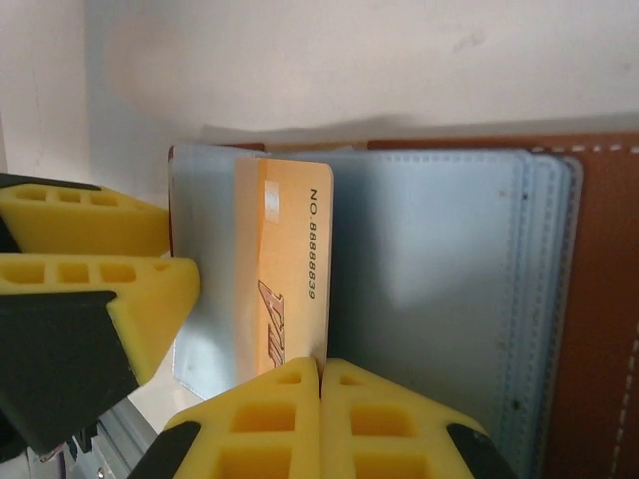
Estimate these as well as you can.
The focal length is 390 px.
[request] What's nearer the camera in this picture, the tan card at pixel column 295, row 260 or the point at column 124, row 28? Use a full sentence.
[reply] Checking the tan card at pixel column 295, row 260 against the point at column 124, row 28, the one with less depth is the tan card at pixel column 295, row 260.
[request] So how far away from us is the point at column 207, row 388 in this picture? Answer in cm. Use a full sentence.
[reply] The estimated depth of the point at column 207, row 388 from the camera is 15.1 centimeters.
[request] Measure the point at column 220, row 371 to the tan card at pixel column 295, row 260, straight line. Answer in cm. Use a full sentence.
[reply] The tan card at pixel column 295, row 260 lies at a distance from the point at column 220, row 371 of about 6.9 centimeters.
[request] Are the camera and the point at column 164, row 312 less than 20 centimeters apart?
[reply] yes
